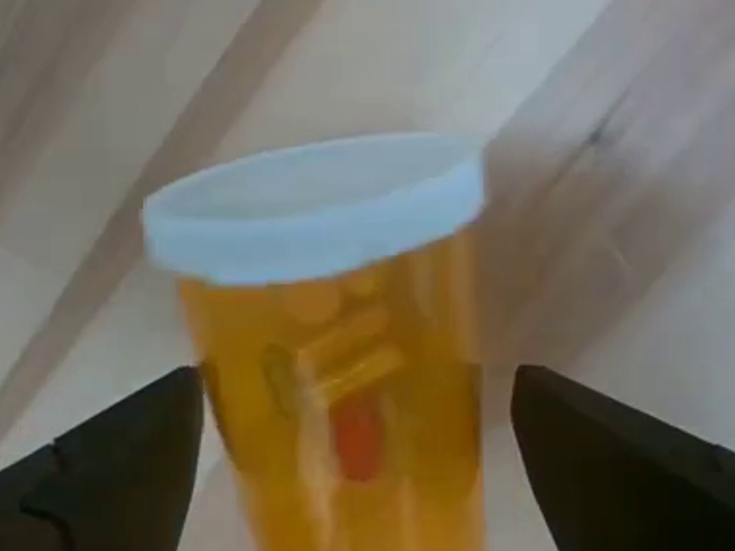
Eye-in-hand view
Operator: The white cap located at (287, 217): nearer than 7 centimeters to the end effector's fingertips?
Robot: yes
